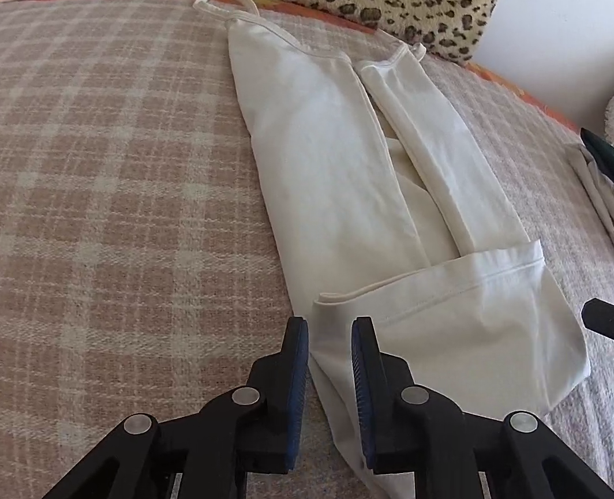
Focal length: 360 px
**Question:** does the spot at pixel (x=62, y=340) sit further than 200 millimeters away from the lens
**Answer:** No

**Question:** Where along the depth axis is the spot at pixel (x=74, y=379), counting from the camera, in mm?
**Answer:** Approximately 111 millimeters

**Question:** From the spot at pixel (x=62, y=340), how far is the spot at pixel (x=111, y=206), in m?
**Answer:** Approximately 0.069 meters

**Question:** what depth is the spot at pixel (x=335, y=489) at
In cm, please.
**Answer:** Approximately 12.0 centimeters

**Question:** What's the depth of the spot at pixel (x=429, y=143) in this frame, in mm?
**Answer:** Approximately 243 millimeters

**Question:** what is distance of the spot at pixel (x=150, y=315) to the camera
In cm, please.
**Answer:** Approximately 13.6 centimeters

